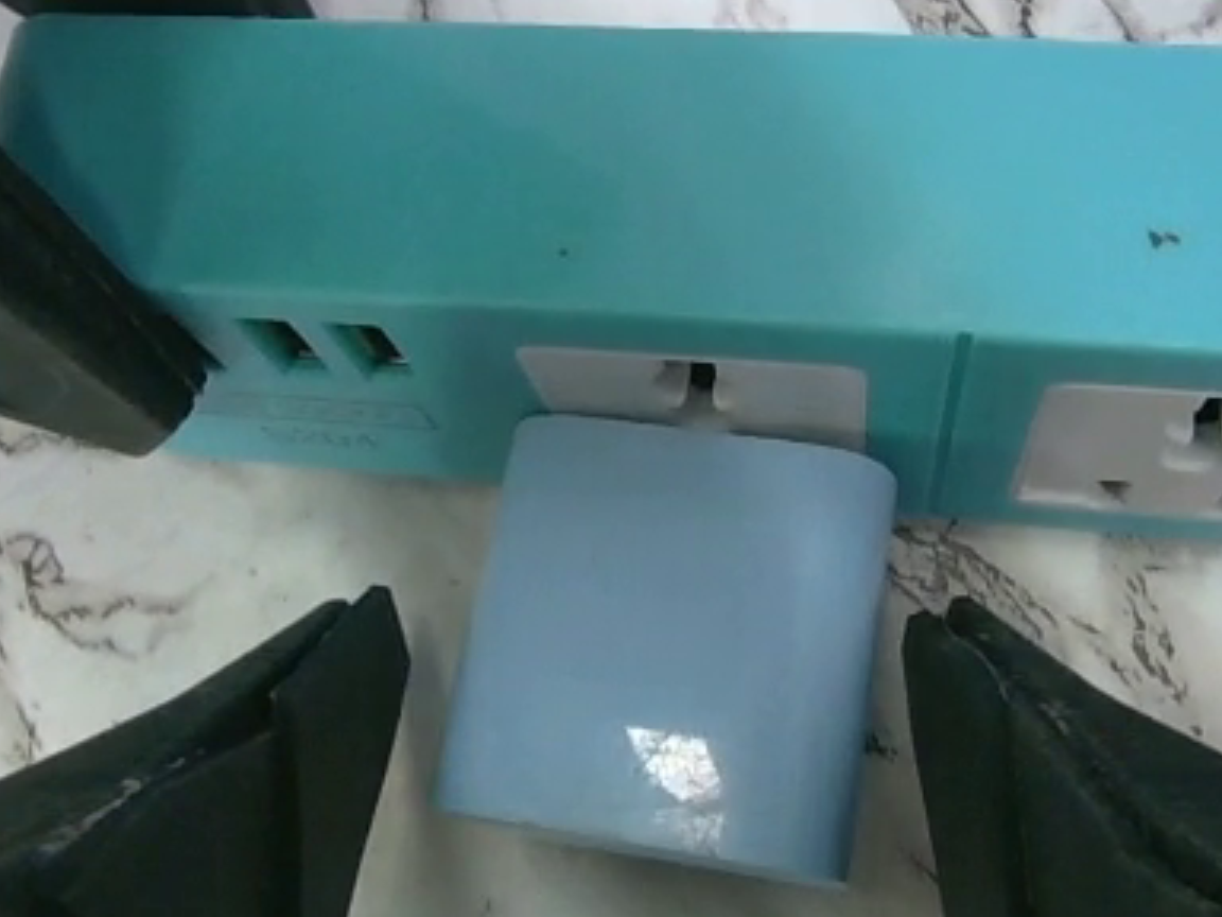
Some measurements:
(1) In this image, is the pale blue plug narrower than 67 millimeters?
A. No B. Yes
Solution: B
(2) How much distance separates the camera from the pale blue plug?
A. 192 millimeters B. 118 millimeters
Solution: B
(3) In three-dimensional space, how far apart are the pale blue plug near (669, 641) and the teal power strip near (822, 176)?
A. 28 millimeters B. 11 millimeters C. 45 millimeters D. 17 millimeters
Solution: C
